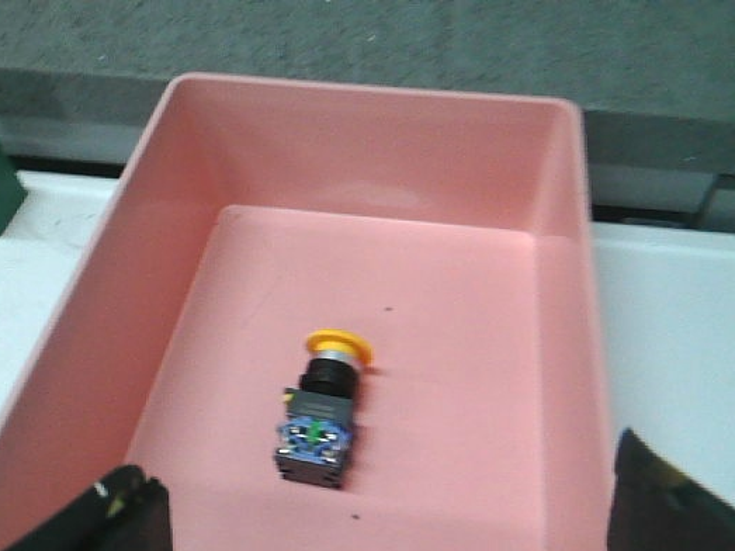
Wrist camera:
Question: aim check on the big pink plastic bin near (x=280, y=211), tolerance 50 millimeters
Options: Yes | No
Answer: No

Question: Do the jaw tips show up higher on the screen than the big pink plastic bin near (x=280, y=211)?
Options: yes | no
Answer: no

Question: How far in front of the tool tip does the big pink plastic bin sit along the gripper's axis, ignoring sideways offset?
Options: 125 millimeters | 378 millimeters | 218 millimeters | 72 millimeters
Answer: 378 millimeters

